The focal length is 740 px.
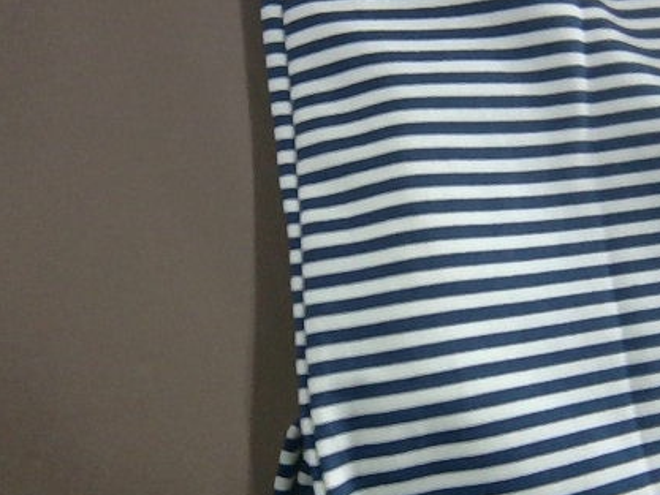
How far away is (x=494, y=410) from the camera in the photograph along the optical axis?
6.77 inches

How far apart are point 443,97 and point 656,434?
101 mm

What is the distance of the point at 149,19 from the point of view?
0.187 meters

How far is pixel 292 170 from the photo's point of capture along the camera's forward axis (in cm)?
18.2

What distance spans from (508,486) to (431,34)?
0.383 ft

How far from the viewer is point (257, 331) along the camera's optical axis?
17.2cm

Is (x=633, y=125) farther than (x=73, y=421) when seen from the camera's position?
Yes

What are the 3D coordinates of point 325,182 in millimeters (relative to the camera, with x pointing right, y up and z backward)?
(-1, 16, -182)

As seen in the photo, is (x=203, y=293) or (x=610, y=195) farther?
(x=610, y=195)

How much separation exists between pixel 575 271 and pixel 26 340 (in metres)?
0.135

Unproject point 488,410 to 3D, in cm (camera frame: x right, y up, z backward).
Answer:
(3.7, -3.8, -17.2)

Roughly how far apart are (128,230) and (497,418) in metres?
0.098

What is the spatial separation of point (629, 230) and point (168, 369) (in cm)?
12.3

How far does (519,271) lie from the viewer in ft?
0.611

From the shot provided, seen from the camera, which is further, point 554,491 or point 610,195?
point 610,195

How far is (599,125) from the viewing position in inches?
7.84

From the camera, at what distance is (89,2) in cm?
18.6

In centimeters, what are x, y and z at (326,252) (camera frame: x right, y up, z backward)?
(-0.1, -0.1, -17.7)

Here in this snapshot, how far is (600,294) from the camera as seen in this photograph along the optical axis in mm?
189

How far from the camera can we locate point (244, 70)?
188mm

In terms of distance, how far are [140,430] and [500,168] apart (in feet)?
0.363
